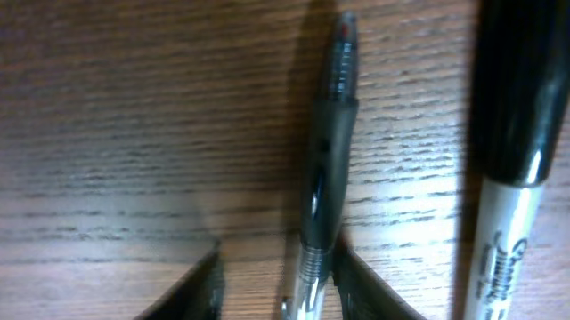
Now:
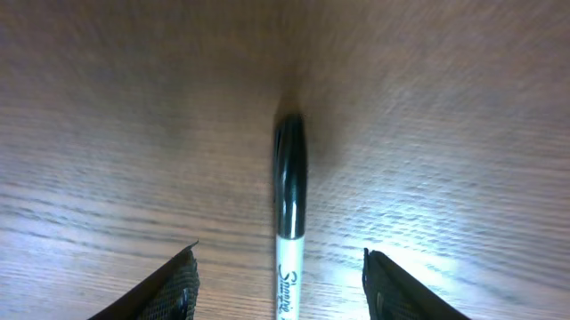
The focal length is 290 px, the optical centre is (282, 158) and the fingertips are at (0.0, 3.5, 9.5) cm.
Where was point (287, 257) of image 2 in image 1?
[515, 217]
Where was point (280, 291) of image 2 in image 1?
[494, 271]
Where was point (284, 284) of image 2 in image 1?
[504, 261]
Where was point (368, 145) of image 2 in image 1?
out of view
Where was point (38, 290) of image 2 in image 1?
out of view
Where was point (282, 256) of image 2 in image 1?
[503, 217]
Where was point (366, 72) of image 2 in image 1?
out of view
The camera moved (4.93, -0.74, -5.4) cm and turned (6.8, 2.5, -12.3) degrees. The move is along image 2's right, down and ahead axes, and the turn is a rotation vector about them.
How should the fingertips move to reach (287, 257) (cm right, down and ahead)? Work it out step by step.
Same point in image 1: (515, 217)
Lens distortion: small
Corrected for the turn = (515, 217) rotated by (-6.8, -2.5, 12.3) degrees = (483, 299)
Disparity in x = 483 - 287 = 196 px
Pixels from centre = 483 - 282 = 201 px
Depth = (focal length * move right - pixels from centre * move ahead) / disparity = (290 * 4.93 - 201 * (-5.4)) / 196 = (1429.7 - (-1085.4)) / 196 = 2515.1 / 196 = 12.8 cm
Right of the camera = (x - centre x) * depth / focal length = (287 - 282) * 12.8 / 290 = 0.2 cm
Down from the camera = (y - centre y) * depth / focal length = (257 - 158) * 12.8 / 290 = 4.4 cm
From the fingertips = (right, down, depth) - fingertips = (0.2, 4.4, 12.8) - (0.0, 3.5, 9.5) = (0.2, 0.9, 3.3) cm
Between the fingers? no
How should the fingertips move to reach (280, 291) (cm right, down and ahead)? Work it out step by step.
Same point in image 1: (494, 271)
Lens distortion: small
Corrected for the turn = (494, 271) rotated by (-6.8, -2.5, 12.3) degrees = (455, 352)
Disparity in x = 455 - 280 = 175 px
Pixels from centre = 455 - 282 = 173 px
Depth = (focal length * move right - pixels from centre * move ahead) / disparity = (290 * 4.93 - 173 * (-5.4)) / 175 = (1429.7 - (-934.2)) / 175 = 2363.9 / 175 = 13.5 cm
Right of the camera = (x - centre x) * depth / focal length = (280 - 282) * 13.5 / 290 = -0.1 cm
Down from the camera = (y - centre y) * depth / focal length = (291 - 158) * 13.5 / 290 = 6.2 cm
From the fingertips = (right, down, depth) - fingertips = (-0.1, 6.2, 13.5) - (0.0, 3.5, 9.5) = (-0.1, 2.7, 4.0) cm
Between the fingers? no
